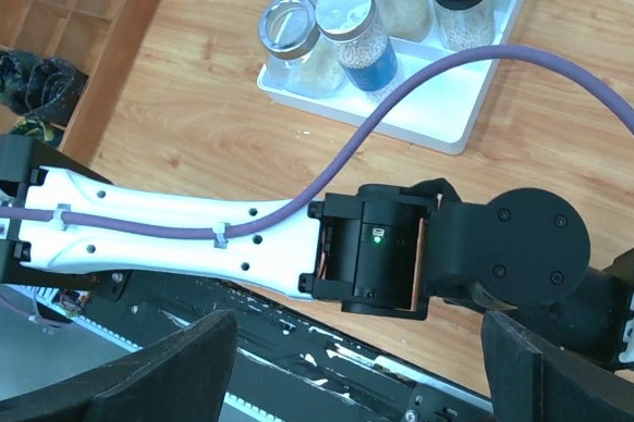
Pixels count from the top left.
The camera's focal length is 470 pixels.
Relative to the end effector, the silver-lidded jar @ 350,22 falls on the left.
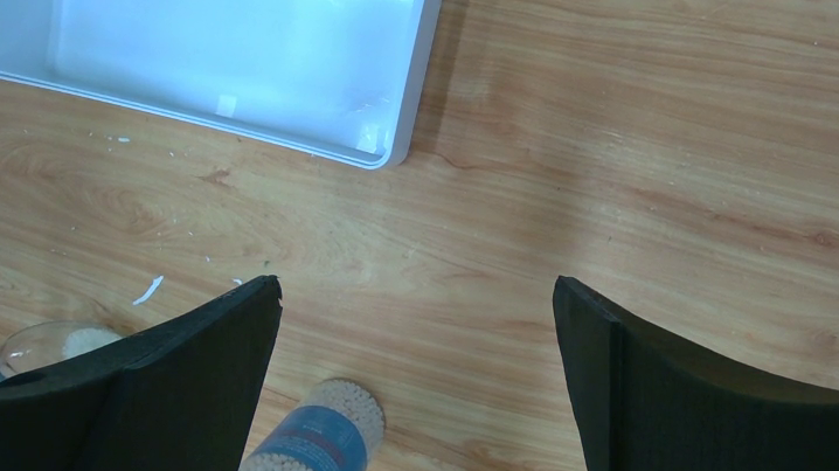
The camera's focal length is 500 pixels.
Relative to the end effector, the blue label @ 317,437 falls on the left.
